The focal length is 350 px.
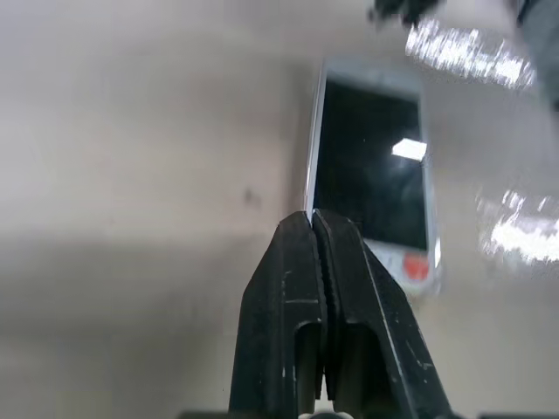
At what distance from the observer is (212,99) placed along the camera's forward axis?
17.3cm

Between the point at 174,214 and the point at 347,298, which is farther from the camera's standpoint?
the point at 174,214

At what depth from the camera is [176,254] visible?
0.13 meters

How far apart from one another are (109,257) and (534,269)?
0.596ft

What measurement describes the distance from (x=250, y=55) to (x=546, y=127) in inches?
7.46

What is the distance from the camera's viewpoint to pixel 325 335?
6.1 centimetres

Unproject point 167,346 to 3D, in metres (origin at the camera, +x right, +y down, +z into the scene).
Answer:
(-0.036, 0.044, 0.110)

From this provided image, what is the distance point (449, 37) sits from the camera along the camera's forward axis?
248 millimetres

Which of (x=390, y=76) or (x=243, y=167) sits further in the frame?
(x=390, y=76)

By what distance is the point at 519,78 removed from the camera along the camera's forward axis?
0.24m

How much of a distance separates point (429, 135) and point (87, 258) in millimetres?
173

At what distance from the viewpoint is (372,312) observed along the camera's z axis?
0.199 ft

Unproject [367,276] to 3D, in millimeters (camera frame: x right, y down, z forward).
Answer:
(17, 13, 67)

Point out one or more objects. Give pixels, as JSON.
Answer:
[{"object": "phone", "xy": [371, 167]}]

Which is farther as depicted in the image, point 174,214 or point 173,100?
point 173,100

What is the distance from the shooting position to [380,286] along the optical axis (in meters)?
0.07

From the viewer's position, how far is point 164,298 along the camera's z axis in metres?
0.12

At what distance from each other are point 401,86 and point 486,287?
11.7 centimetres
